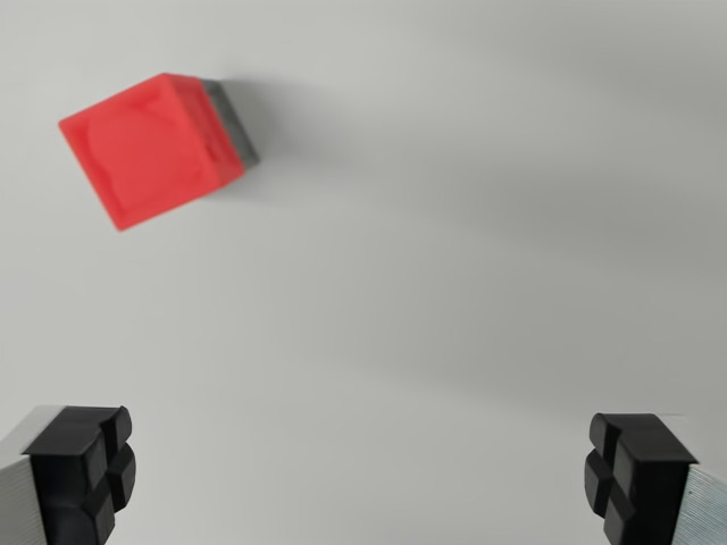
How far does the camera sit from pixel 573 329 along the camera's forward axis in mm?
394

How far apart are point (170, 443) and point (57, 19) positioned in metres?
0.285

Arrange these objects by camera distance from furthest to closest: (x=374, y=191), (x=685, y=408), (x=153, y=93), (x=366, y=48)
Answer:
(x=685, y=408) > (x=374, y=191) > (x=366, y=48) > (x=153, y=93)

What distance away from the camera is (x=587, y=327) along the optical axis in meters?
0.393

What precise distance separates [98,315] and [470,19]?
304 mm

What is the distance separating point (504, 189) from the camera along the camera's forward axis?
367mm

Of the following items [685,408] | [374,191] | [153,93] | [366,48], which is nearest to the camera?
[153,93]

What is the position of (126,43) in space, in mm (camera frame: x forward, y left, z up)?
(343, 145, 136)

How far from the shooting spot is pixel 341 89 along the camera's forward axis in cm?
35.0

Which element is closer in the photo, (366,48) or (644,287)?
(366,48)

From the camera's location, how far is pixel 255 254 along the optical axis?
378 millimetres

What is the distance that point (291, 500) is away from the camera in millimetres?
430

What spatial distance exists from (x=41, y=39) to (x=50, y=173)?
0.079 meters

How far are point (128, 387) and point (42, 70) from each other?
21.1 centimetres

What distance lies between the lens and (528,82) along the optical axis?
1.148 feet

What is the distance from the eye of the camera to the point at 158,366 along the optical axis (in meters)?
0.400

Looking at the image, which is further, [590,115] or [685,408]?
[685,408]

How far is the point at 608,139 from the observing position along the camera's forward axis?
1.178 ft

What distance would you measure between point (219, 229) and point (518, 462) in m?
0.269

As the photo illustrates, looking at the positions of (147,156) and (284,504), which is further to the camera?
(284,504)

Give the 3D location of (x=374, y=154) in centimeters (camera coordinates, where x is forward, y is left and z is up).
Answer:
(36.1, -0.1, 7.5)

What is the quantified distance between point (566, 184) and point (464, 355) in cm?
13.2

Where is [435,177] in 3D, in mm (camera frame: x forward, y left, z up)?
(365, -40, 61)
